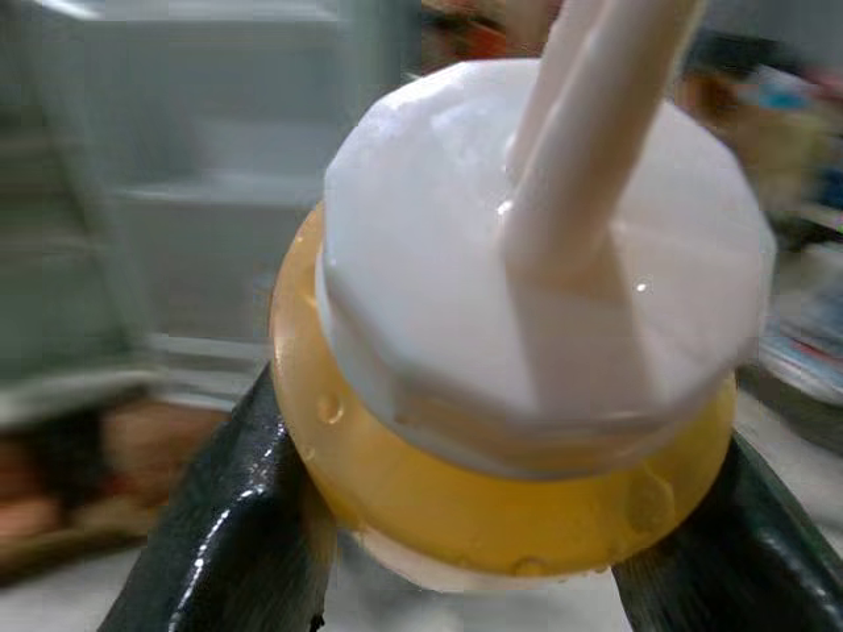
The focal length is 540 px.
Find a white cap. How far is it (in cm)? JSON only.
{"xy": [431, 216], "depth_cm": 5.7}
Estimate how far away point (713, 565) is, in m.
0.061
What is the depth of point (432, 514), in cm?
5.8
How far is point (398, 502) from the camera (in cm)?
5.8
